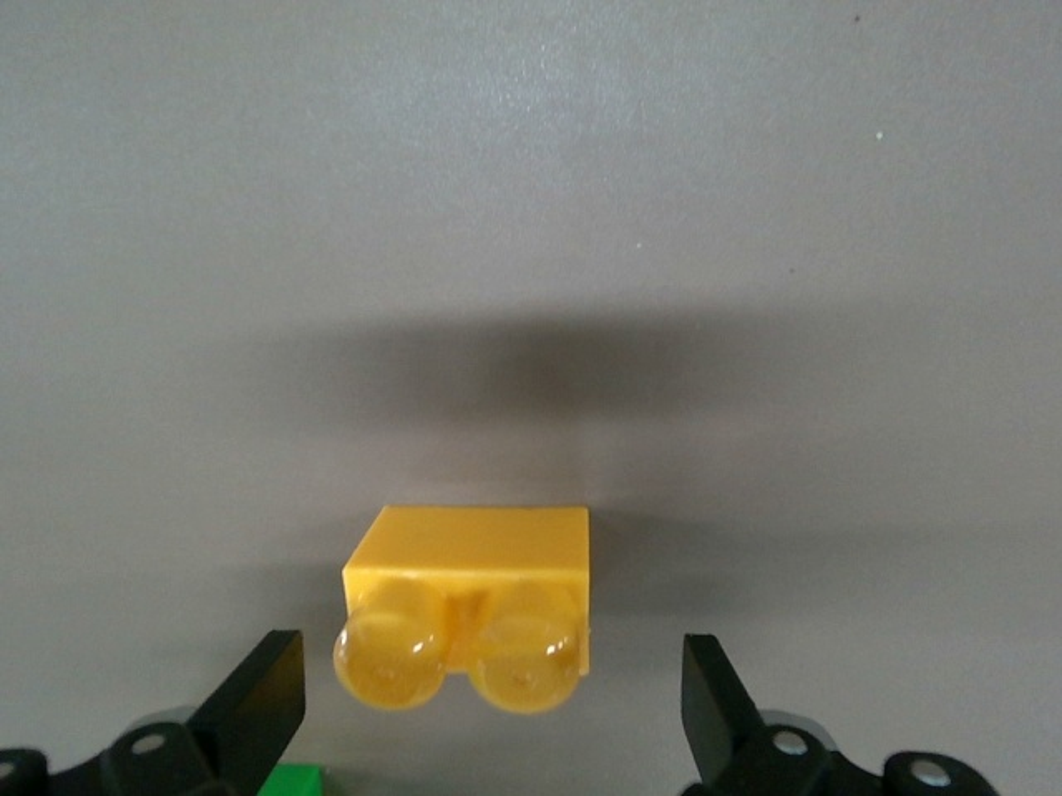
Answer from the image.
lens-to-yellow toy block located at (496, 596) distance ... 157 mm
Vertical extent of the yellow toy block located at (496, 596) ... 55 mm
